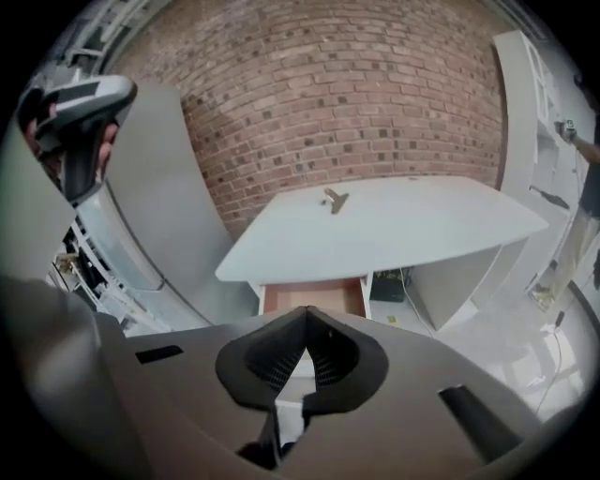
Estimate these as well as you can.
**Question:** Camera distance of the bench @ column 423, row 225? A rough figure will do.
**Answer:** 28 cm from the camera.

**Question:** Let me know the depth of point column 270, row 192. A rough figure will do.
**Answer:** About 76 cm.

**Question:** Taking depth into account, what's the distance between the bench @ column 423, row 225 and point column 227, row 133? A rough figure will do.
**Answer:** That's roughly 91 cm.

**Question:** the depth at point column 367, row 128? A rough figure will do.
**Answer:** The camera is 55 cm from point column 367, row 128.

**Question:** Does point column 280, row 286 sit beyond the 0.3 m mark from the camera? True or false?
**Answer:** True

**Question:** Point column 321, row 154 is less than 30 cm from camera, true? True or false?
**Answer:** False

